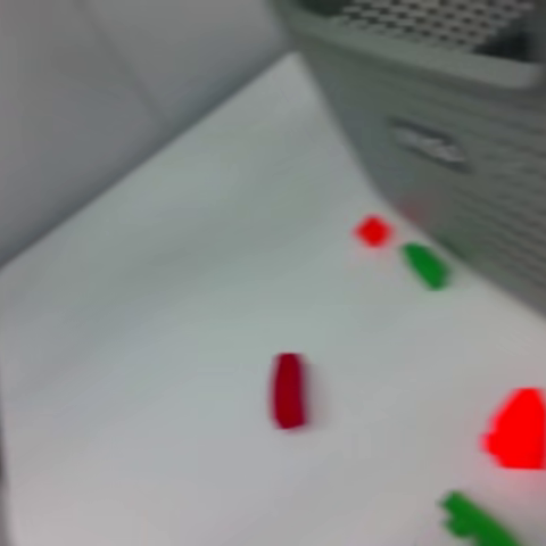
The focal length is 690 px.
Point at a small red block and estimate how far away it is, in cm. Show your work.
Pixel: (518, 440)
Endpoints: (516, 390), (516, 468)
Span in pixels = 468 - 390 = 78 px
Physical span ~ 3.4 cm
Distance from the camera = focal length * physical span / span in pixels = 690 * 3.4 / 78 = 30.1 cm
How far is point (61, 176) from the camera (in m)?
0.769
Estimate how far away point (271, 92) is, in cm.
70.4
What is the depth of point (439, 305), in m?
0.384
